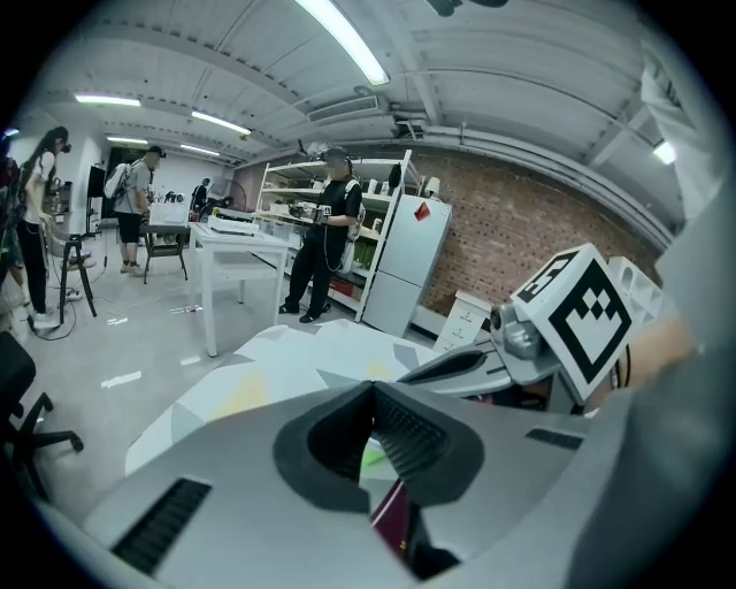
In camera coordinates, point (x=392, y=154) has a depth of 221 centimetres.
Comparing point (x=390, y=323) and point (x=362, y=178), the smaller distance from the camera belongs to point (x=390, y=323).
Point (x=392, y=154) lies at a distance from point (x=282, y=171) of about 212 centimetres.
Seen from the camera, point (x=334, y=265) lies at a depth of 163 centimetres.
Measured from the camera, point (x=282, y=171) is 274 centimetres away.
